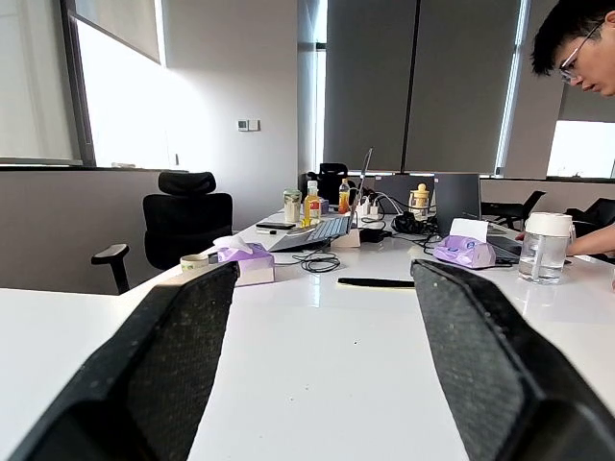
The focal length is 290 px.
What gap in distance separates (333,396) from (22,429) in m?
0.27

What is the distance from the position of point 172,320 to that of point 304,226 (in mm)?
1055

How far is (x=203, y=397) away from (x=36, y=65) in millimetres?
1866

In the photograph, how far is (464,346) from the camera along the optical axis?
6.7 centimetres

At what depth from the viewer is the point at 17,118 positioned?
1.18 metres

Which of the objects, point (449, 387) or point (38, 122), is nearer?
point (449, 387)

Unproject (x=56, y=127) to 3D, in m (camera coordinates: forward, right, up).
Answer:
(1.355, -1.220, 0.571)

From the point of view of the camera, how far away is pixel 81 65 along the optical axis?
56.21 inches

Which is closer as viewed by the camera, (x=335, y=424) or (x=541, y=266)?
(x=335, y=424)

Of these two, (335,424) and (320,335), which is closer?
(335,424)

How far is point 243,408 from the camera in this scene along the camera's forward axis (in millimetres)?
278

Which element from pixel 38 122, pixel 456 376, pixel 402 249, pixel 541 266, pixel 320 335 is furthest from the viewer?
pixel 38 122

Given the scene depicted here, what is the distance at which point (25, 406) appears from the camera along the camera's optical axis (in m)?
0.27

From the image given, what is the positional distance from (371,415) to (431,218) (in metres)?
1.04

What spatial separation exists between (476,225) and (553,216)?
0.524ft

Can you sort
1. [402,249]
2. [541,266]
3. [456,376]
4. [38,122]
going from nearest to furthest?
[456,376]
[541,266]
[402,249]
[38,122]

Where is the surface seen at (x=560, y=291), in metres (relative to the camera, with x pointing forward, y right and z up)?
(0.602, 0.502, -0.087)

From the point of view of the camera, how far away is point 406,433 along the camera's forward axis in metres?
0.26

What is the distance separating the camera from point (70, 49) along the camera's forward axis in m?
1.38

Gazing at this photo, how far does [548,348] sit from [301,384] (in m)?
0.29

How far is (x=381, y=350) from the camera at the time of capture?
378 millimetres

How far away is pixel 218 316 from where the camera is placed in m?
0.09

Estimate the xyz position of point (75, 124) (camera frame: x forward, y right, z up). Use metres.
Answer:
(1.452, -1.207, 0.624)
